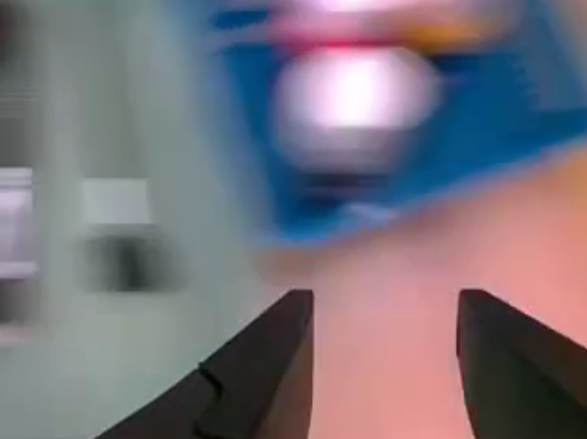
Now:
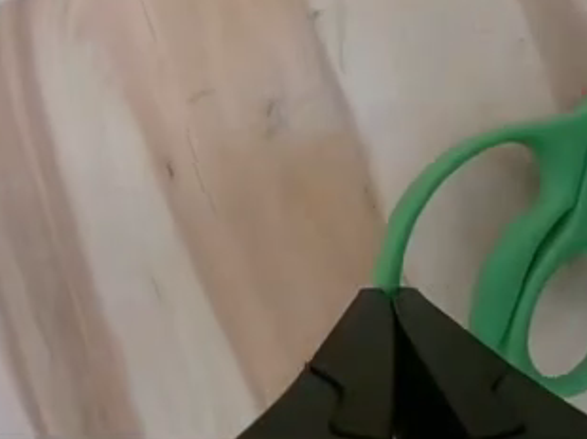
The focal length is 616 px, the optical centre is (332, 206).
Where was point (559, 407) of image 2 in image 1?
on the gripper
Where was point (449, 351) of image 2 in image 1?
on the gripper
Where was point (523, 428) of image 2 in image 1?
on the gripper
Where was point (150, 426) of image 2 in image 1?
out of view
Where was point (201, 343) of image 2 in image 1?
out of view
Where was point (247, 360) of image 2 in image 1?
out of view
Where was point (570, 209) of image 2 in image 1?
out of view
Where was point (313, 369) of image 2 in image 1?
on the gripper
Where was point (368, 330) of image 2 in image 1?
on the gripper
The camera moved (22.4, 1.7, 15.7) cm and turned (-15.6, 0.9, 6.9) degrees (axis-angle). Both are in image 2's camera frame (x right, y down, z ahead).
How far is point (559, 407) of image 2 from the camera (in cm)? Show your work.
Match in image 1: it moves with the camera, so can't triangulate
Depth: about 6.5 cm
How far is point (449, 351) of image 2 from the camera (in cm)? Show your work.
Match in image 1: it moves with the camera, so can't triangulate
Depth: about 8.0 cm
